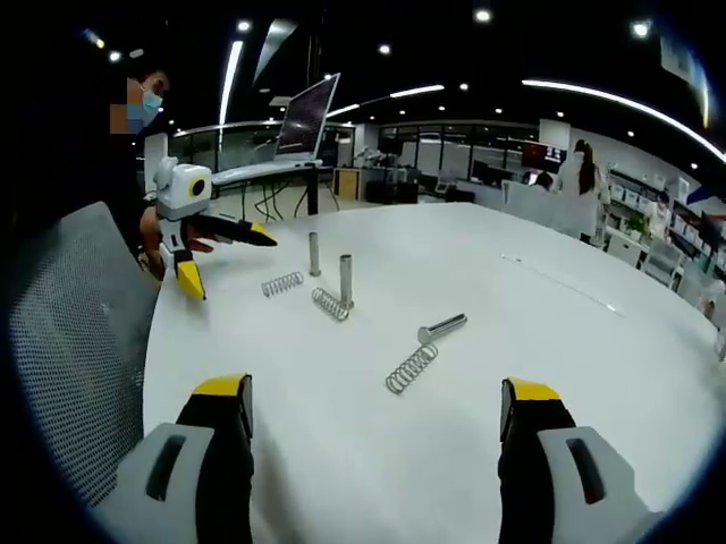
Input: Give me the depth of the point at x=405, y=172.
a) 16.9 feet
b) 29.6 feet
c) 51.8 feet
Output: a
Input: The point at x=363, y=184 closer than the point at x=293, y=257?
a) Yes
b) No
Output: b
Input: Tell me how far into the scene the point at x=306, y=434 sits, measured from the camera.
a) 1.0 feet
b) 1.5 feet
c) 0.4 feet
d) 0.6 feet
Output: c
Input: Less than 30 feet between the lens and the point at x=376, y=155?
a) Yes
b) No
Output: a
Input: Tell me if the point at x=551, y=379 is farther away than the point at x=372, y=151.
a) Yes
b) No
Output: b
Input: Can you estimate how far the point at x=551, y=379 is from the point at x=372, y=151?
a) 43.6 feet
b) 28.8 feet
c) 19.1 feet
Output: c
